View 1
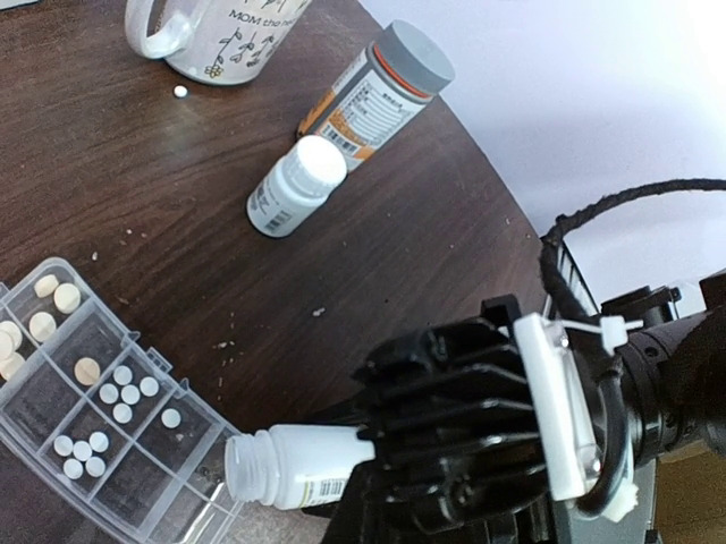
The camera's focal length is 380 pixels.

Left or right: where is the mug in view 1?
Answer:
Left
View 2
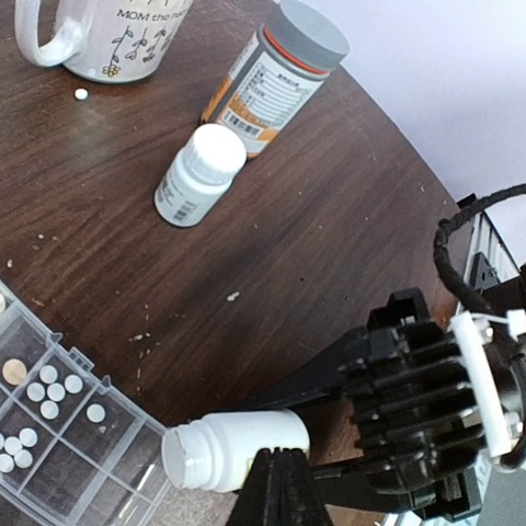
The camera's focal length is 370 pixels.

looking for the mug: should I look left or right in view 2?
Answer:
Left
